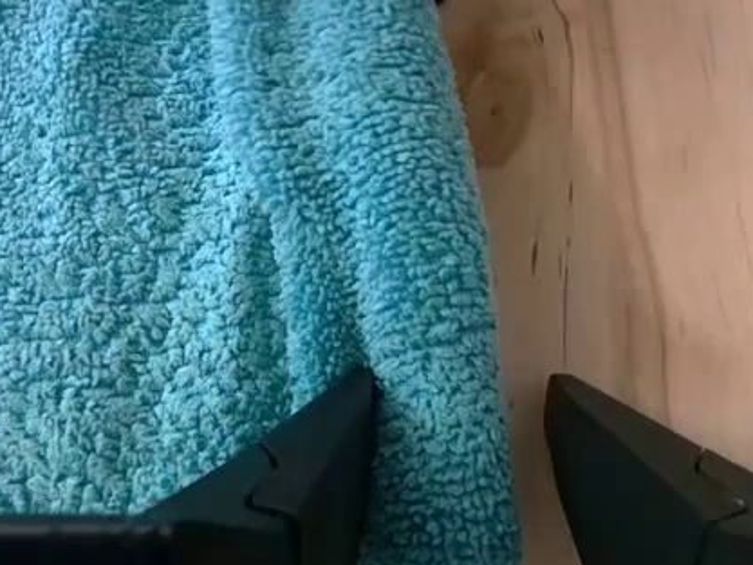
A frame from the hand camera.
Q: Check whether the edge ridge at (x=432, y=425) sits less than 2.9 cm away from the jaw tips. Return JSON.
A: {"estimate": true}
